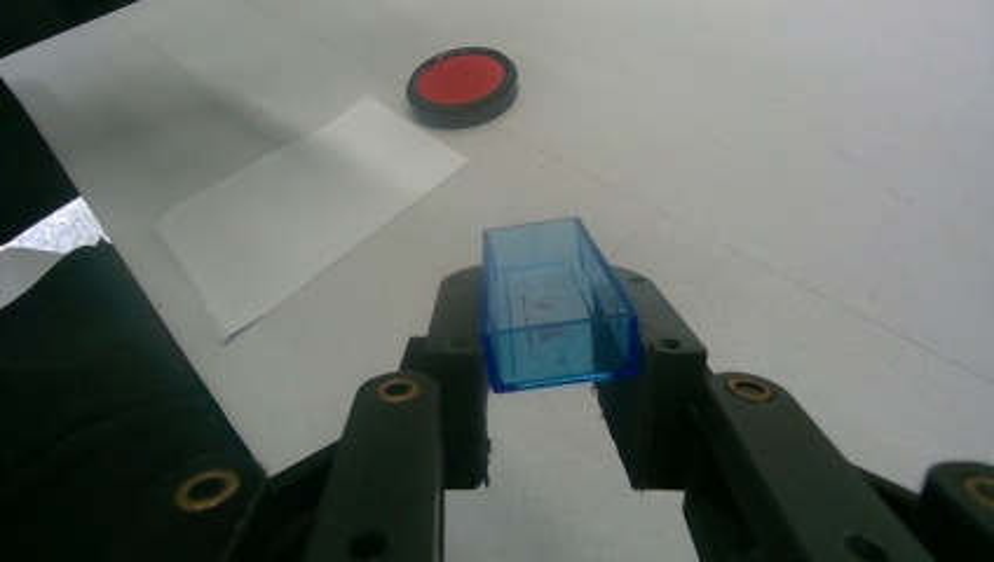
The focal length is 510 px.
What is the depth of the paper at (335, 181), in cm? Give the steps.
Real size ≈ 15.0 cm
Edge pixels: (191, 280), (416, 126)
Apparent size = √((416 - 191)² + (280 - 126)²) = 273 px
Distance = focal length · real size / apparent size = 510 · 15.0 / 273 = 28.0 cm
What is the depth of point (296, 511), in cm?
6.2
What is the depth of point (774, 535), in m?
0.050
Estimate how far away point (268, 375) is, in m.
0.219
